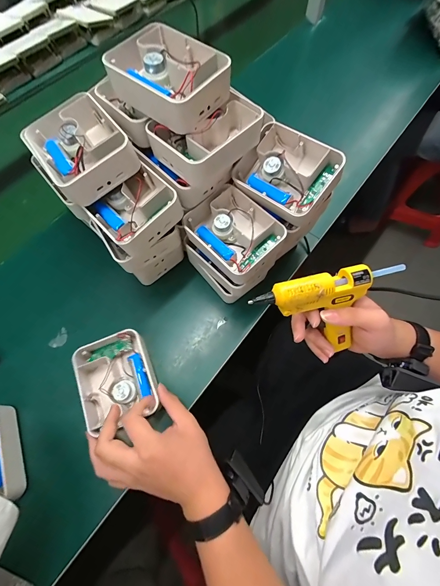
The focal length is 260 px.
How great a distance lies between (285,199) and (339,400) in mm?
352

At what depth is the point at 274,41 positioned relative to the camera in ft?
3.147

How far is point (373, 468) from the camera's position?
298 millimetres

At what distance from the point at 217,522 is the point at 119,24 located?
1.249 m

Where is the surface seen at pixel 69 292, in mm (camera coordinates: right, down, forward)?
(-322, 0, 564)

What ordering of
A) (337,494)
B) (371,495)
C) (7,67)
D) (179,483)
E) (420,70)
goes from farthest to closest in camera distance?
(420,70)
(7,67)
(337,494)
(179,483)
(371,495)

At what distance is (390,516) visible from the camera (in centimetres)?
24.1

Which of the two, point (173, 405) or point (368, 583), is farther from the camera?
point (173, 405)

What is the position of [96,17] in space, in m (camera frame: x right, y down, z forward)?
(-0.380, -0.848, 0.812)

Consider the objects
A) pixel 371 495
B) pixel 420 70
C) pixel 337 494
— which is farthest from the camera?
pixel 420 70

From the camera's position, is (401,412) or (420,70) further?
(420,70)

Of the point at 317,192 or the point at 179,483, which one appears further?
the point at 317,192

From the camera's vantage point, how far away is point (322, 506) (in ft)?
1.134

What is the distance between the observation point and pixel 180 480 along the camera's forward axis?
0.311 meters

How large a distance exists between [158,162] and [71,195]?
11.9 cm

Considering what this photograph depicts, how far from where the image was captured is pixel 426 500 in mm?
227

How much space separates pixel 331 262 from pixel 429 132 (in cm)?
73.5

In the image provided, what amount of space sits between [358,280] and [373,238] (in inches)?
50.77

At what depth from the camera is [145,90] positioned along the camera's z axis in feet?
0.950

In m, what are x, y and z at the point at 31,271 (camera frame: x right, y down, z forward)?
(-0.379, -0.043, 0.532)

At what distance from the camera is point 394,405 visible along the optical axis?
13.34 inches

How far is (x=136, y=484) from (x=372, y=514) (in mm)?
260

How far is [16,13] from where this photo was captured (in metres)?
0.798
